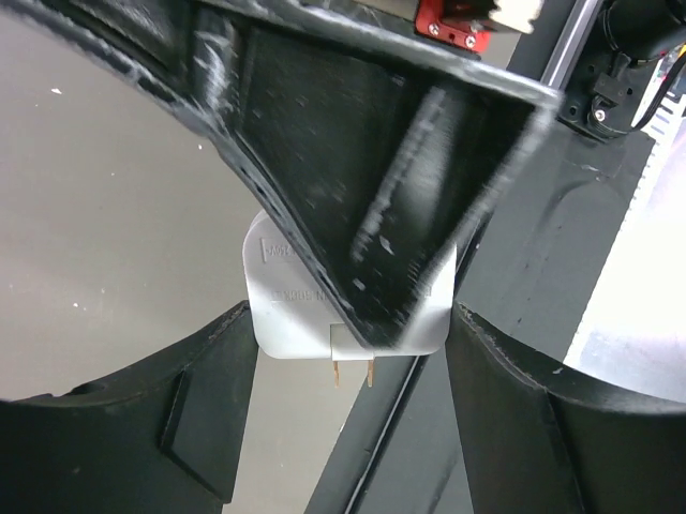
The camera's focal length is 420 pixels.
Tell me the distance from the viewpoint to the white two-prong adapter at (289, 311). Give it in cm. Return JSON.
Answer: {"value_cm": 13}
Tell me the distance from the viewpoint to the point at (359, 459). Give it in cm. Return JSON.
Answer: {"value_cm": 35}
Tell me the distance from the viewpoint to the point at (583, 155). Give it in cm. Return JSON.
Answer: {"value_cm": 36}
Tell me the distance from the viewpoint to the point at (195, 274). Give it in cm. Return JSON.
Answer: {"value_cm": 32}
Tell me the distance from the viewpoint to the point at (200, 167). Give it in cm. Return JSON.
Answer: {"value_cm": 32}
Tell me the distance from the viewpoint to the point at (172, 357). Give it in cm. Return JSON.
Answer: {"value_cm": 9}
